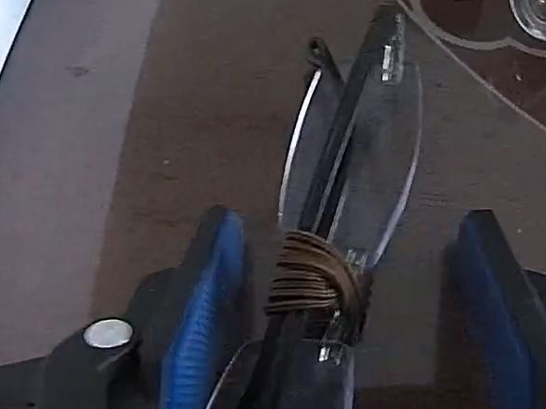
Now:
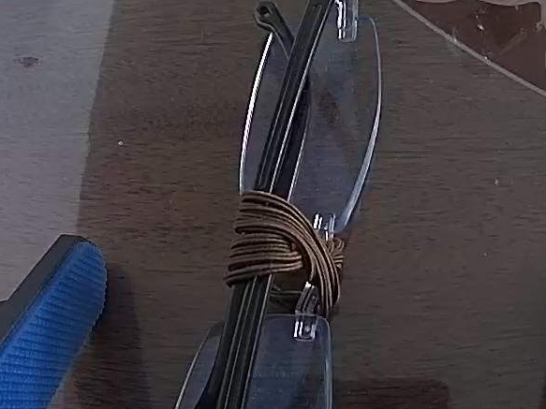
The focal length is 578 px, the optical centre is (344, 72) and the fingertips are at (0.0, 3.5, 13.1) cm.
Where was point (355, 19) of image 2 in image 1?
[401, 64]
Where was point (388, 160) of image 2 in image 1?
[420, 201]
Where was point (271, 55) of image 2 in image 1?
[317, 93]
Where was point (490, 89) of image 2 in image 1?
[522, 139]
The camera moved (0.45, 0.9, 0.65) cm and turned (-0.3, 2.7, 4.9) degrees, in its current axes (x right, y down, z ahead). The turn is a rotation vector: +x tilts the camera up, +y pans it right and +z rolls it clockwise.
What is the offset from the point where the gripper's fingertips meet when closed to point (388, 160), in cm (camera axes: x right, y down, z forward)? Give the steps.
Same point in image 1: (420, 201)
Lens distortion: too large to triangulate
Estimated depth ≈ 13.3 cm
Right of the camera = (x - centre x) * depth / focal length = (388 - 344) * 13.3 / 578 = 1.0 cm
Down from the camera = (y - centre y) * depth / focal length = (160 - 72) * 13.3 / 578 = 2.0 cm
From the fingertips = (right, down, depth) - fingertips = (1.0, 2.0, 13.3) - (0.0, 3.5, 13.1) = (1.0, -1.5, 0.2) cm
If I closed now, would that point be between the fingertips? maybe
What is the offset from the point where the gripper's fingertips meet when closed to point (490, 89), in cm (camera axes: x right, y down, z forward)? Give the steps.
Same point in image 1: (522, 139)
Lens distortion: small
Corrected for the turn = (522, 139) rotated by (0.3, -2.7, -4.9) degrees = (497, 121)
Disparity in y = 121 - 89 = 32 px
Pixels from centre = 121 - 72 = 49 px
Depth = (focal length * move down - pixels from centre * move ahead) / disparity = (578 * 0.9 - 49 * 0.65) / 32 = (520.2 - 31.85) / 32 = 488.35 / 32 = 15.3 cm
Right of the camera = (x - centre x) * depth / focal length = (490 - 344) * 15.3 / 578 = 3.9 cm
Down from the camera = (y - centre y) * depth / focal length = (89 - 72) * 15.3 / 578 = 0.5 cm
From the fingertips = (right, down, depth) - fingertips = (3.9, 0.5, 15.3) - (0.0, 3.5, 13.1) = (3.9, -3.0, 2.2) cm
If I closed now, would that point be between the fingertips? no
